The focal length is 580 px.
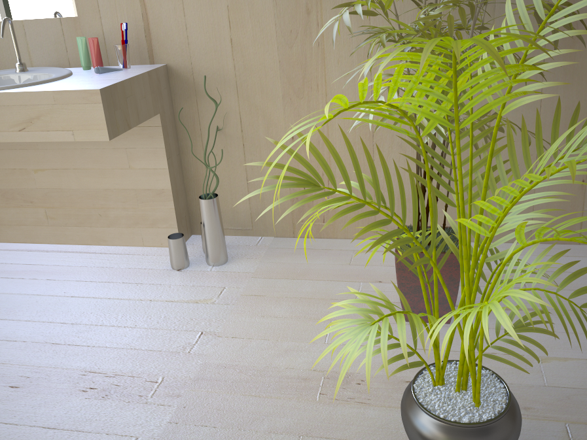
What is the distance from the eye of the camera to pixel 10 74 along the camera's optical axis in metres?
2.33

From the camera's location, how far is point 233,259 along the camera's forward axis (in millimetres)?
2410

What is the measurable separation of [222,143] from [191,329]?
2.79 ft

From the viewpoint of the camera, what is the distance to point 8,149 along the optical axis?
2536mm

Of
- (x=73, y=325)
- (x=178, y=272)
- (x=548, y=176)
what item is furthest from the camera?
(x=178, y=272)

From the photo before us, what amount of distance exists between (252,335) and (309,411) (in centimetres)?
40

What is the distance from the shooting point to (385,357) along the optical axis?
1.05 metres

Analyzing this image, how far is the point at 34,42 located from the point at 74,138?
754 millimetres

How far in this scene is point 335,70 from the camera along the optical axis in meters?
2.23

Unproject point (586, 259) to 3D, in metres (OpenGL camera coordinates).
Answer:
(1.11, -0.15, -2.18)

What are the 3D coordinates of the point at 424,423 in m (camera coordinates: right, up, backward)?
(0.27, -0.43, -1.23)

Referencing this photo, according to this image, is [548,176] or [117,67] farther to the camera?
[117,67]

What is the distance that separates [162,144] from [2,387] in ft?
3.47

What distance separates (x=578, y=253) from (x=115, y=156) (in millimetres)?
1903

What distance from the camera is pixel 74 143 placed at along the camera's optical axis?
8.04ft

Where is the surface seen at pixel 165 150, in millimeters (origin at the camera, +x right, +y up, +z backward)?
(-523, 285, -2377)

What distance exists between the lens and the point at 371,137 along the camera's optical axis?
7.55ft

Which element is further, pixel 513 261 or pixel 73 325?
pixel 73 325

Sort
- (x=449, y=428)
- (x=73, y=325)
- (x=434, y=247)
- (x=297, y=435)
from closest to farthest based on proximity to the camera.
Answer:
(x=434, y=247) → (x=449, y=428) → (x=297, y=435) → (x=73, y=325)

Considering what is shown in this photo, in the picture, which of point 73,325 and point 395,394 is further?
point 73,325

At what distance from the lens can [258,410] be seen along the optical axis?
1.57 metres

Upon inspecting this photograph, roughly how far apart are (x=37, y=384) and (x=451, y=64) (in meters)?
1.47

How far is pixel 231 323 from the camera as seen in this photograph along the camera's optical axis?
6.47 ft
